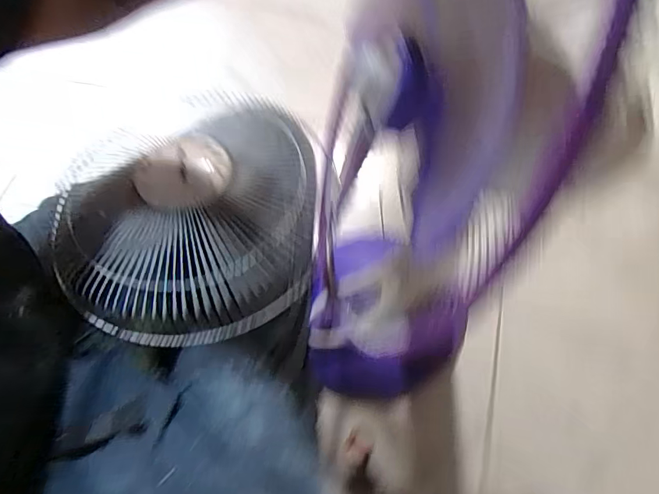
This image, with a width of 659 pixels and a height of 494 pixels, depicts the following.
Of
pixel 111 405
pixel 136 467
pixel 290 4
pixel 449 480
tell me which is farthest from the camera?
pixel 290 4

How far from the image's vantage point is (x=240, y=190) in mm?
540

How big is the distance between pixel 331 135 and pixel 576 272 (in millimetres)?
403

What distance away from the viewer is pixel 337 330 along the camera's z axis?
619 millimetres

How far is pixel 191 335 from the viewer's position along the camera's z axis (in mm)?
459

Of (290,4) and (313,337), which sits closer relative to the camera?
(313,337)

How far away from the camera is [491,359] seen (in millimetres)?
636

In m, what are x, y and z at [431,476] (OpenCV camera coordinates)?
(0.141, 0.318, 0.609)

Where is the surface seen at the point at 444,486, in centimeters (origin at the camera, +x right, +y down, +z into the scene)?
(15.6, 32.5, 59.7)

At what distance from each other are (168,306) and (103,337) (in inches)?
3.41

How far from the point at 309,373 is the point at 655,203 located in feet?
1.841

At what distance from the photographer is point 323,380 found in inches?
24.81

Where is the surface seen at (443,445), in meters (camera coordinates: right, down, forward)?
(0.162, 0.282, 0.623)

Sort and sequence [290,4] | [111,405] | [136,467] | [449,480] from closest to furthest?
[136,467] → [111,405] → [449,480] → [290,4]

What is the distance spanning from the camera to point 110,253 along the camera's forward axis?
459 mm

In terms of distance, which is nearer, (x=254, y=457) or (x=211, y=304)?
(x=254, y=457)

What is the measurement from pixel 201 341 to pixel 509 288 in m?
0.435

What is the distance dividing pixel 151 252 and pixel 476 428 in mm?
491

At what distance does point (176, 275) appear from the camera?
44.7 centimetres

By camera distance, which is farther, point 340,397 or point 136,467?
point 340,397

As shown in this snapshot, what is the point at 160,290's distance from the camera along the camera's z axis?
44.7 cm

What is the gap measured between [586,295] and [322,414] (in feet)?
1.343

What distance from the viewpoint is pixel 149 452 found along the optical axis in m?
0.398
